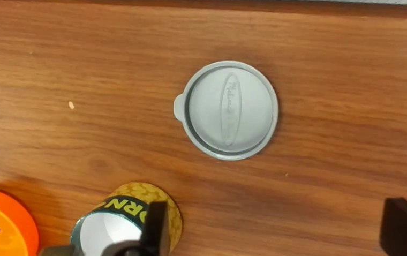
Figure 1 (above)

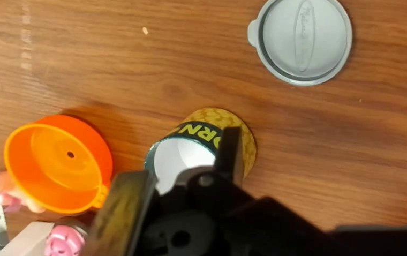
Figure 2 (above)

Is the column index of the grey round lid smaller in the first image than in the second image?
Yes
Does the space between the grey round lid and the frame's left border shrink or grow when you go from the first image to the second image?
Grow
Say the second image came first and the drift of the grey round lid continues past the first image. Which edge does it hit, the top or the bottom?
The bottom
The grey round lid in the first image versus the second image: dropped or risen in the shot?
Dropped
